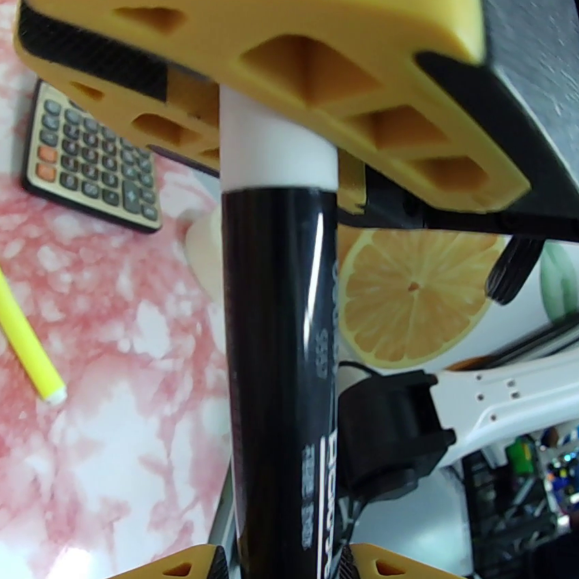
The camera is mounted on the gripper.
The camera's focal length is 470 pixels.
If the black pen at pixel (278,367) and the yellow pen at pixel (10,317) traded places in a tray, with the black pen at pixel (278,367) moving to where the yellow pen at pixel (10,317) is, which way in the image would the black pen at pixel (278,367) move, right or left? Left
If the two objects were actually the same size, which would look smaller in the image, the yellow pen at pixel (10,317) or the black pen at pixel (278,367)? The yellow pen
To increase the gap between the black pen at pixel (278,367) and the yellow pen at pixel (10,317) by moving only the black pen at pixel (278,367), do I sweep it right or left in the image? Right
